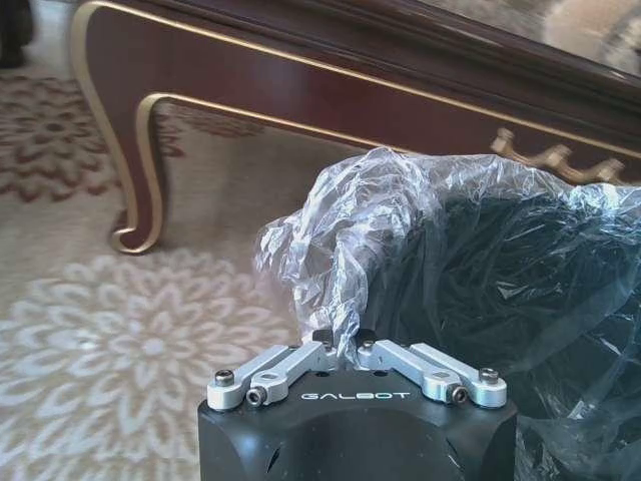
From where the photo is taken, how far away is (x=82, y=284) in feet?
2.096

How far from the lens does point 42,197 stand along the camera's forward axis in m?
0.755

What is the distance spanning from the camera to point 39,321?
0.572m

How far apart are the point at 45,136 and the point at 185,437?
30.64 inches

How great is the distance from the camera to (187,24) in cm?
48.1

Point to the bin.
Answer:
[501,302]

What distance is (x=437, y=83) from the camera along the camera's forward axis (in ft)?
1.798

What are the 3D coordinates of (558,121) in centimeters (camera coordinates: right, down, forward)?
(36.2, -19.2, 60.0)

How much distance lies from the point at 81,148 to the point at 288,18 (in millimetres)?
670

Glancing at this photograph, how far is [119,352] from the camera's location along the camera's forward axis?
572 mm

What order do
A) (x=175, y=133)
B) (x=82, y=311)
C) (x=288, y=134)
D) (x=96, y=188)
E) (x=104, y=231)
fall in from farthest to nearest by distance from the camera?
(x=288, y=134) → (x=175, y=133) → (x=96, y=188) → (x=104, y=231) → (x=82, y=311)

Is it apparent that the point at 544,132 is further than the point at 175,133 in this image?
No

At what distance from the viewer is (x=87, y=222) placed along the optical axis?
0.740 metres

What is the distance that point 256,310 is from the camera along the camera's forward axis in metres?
0.702

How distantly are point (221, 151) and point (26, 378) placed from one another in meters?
0.709

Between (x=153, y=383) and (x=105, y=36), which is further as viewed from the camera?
(x=153, y=383)

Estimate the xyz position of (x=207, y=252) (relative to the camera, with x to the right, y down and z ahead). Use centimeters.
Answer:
(-22.4, 1.1, 77.3)

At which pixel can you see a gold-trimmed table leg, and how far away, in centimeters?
(135, 150), 58.9 centimeters
